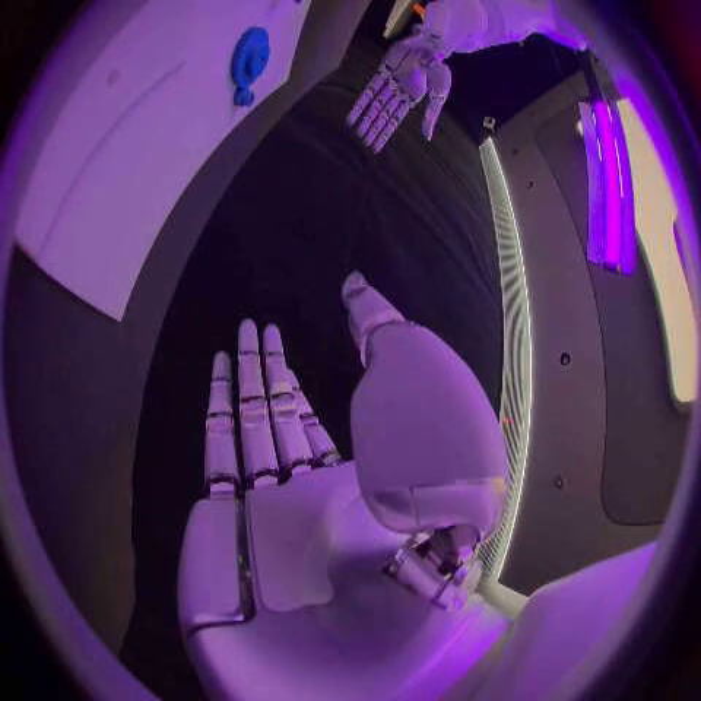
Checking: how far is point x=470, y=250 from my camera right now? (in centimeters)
Looking through the camera, point x=470, y=250 is about 124.8 cm away.

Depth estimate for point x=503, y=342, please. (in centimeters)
Point x=503, y=342 is at a depth of 142.0 cm.

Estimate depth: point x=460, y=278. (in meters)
Point x=460, y=278 is at a depth of 1.130 m.

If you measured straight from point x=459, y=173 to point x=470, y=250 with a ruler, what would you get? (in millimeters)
The 3D distance between point x=459, y=173 and point x=470, y=250 comes to 660 mm.

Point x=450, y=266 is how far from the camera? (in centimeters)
The distance from the camera to point x=450, y=266 is 107.8 cm.

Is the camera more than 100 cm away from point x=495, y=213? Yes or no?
Yes.

